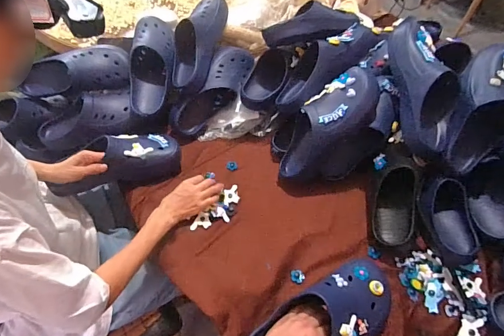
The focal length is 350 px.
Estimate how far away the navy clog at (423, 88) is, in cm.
71.6
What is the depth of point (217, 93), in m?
0.86
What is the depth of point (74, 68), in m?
0.84
